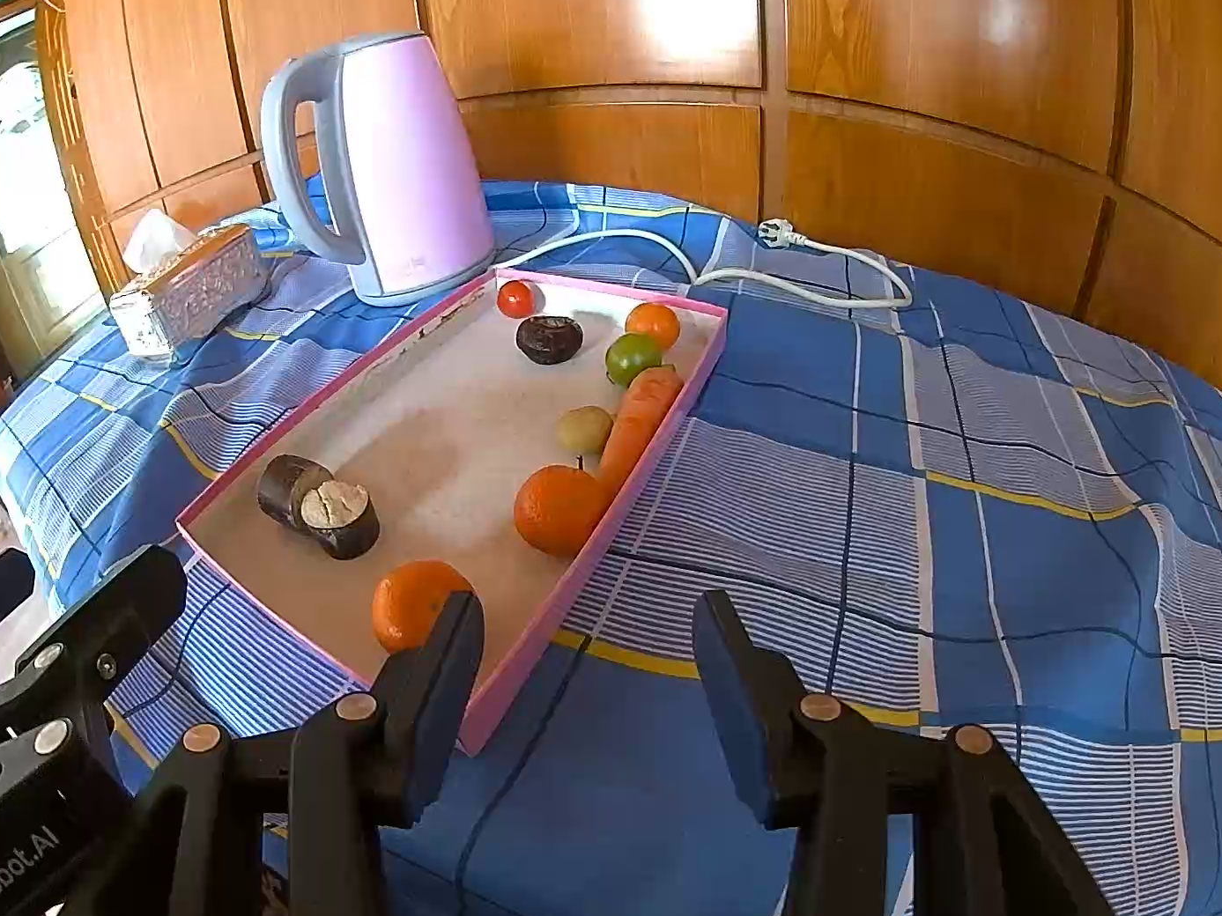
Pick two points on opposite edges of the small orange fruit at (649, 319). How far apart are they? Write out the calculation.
Physical span ≈ 3.5 cm
Endpoints: (632, 310), (678, 336)
Span in the image = √((678 − 632)² + (336 − 310)²) = 53 px
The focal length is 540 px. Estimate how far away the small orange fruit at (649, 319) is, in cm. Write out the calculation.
Depth = focal length × physical span / span in the image = 540 × 3.5 / 53 = 35.7 cm
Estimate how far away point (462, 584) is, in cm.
19.2
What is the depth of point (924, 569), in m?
0.214
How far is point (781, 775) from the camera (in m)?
0.064
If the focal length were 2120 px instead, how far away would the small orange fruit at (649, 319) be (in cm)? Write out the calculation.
Depth = focal length × physical span / span in the image = 2120 × 3.5 / 53 = 140.0 cm
